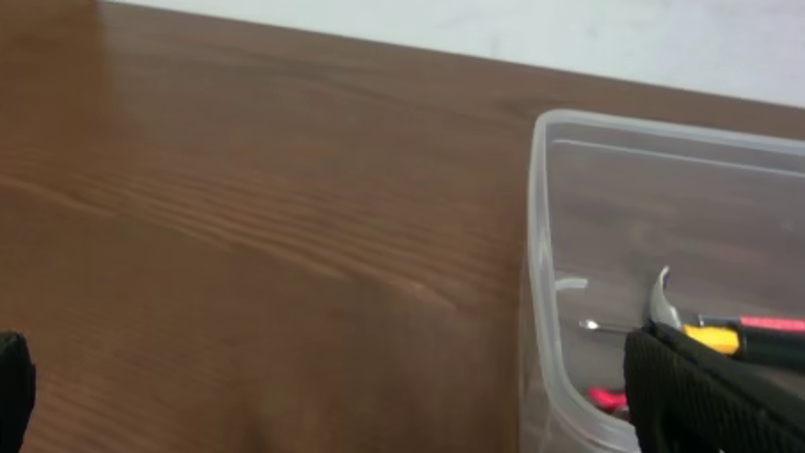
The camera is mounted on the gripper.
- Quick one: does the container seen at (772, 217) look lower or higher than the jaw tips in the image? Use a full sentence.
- In the image, the container seen at (772, 217) appears higher than the jaw tips.
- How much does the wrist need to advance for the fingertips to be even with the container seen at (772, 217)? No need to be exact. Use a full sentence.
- In the pointing direction, the distance still to close between the jaws and the container seen at (772, 217) is 0.18 m.
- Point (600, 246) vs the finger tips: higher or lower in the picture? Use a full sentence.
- Point (600, 246) is higher in the picture.
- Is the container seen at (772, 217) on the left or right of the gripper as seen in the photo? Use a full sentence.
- To center on the container seen at (772, 217), the arm must translate right.
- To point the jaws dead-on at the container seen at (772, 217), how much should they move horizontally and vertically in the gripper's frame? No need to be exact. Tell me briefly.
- Move 0.22 m to the right and 0.09 m down.
